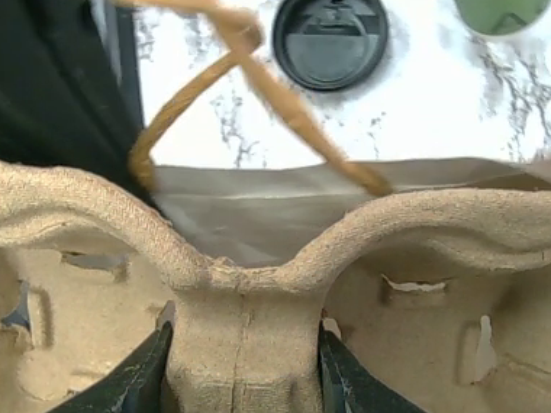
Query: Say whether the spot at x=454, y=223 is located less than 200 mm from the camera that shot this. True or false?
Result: True
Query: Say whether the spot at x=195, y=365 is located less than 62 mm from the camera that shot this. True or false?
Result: False
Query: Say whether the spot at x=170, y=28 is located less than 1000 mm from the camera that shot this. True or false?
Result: True
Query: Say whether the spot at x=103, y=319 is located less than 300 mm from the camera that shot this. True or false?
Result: True
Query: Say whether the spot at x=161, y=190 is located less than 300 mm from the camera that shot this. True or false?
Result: True
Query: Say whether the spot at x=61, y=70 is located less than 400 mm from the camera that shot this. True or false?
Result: True
